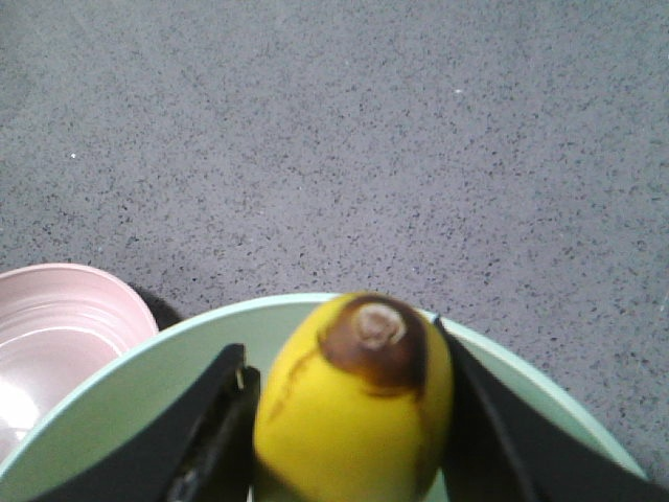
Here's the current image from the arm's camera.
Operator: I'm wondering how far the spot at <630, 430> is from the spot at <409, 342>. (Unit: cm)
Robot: 18.3 cm.
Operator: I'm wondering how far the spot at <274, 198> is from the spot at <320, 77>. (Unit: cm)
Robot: 12.6 cm.
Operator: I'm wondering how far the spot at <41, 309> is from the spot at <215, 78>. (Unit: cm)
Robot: 23.3 cm.
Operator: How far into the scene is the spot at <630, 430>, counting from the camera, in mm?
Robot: 215 mm.
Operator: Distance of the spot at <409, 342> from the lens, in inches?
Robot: 3.3 in.
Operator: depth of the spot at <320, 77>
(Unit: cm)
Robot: 40.9 cm.
